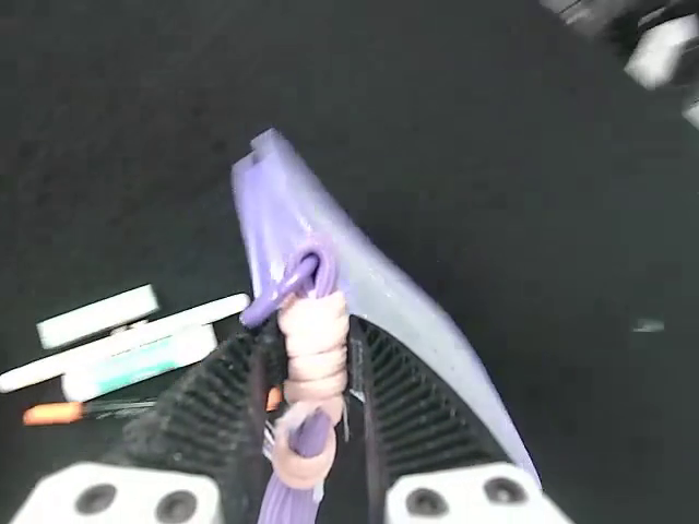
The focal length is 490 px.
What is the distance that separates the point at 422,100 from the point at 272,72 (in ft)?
0.363

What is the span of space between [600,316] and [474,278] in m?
0.102

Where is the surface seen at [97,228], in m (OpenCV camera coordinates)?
(-0.156, -0.017, 0.316)

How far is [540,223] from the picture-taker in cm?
37.4

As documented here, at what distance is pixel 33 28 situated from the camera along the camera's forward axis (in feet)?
1.054

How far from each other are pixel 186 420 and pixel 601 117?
1.345ft

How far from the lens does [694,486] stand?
367mm

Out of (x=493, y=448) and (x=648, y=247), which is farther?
(x=648, y=247)

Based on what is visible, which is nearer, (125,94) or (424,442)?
(424,442)

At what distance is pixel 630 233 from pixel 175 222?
0.340 m

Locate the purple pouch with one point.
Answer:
[286, 207]

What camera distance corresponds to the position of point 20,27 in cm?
32.0

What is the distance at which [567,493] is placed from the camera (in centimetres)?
34.8

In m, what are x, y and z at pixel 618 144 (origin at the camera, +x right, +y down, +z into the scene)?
(0.219, -0.088, 0.396)

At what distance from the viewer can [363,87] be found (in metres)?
0.360

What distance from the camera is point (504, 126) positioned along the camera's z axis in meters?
0.378

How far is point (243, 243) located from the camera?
0.333 meters
